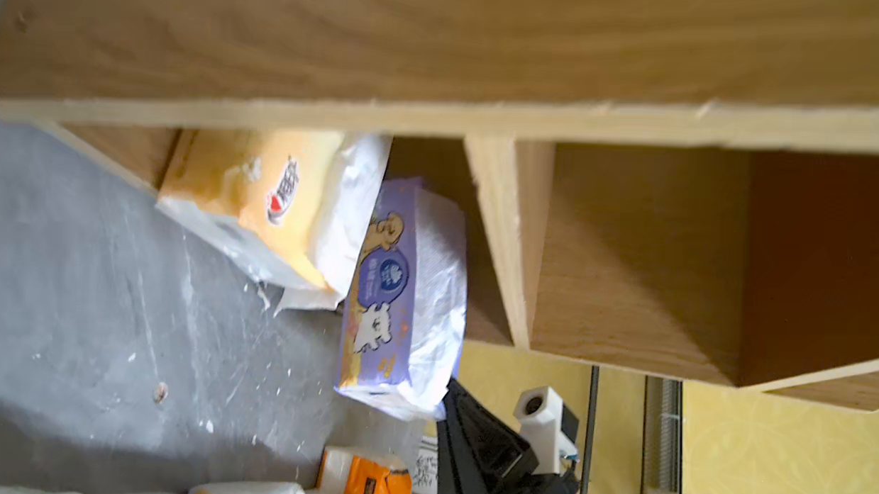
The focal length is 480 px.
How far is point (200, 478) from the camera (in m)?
0.289
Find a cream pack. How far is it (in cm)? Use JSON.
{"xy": [263, 198], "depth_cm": 19.8}
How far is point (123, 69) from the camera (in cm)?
13.2
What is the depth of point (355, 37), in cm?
10.9
